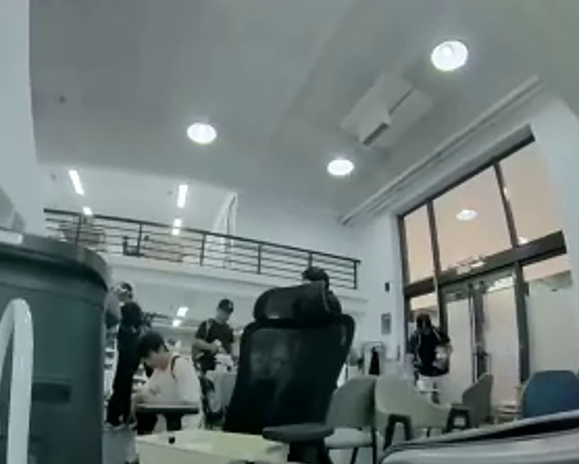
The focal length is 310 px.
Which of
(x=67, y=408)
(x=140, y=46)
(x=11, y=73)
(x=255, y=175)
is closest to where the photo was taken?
(x=67, y=408)

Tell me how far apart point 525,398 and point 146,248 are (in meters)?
6.034

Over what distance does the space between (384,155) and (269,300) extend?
565.3cm

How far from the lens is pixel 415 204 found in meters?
6.634

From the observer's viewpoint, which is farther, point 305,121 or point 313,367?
point 305,121

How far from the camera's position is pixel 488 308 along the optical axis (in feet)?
15.240

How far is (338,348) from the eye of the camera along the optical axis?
994 millimetres

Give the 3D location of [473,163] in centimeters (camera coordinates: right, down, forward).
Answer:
(319.7, -129.4, 532.7)

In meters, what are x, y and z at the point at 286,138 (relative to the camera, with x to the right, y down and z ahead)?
(-0.041, -1.732, 5.907)

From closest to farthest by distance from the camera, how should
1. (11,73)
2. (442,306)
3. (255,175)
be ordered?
(11,73), (442,306), (255,175)

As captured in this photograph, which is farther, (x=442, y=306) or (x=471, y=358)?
(x=442, y=306)

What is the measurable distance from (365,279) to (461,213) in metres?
2.498

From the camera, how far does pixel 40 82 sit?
4.226 metres

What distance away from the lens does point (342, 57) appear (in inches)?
182.69

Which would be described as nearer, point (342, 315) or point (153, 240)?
point (342, 315)

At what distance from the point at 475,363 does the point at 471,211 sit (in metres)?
2.622

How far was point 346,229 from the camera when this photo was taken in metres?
7.676

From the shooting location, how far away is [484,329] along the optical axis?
180.66 inches

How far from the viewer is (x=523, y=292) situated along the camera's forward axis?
4210 mm

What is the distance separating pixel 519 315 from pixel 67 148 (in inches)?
327.85

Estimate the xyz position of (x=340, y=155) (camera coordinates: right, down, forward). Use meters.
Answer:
(0.990, -1.505, 6.262)

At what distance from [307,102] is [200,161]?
7.637 ft

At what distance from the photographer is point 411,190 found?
6283mm
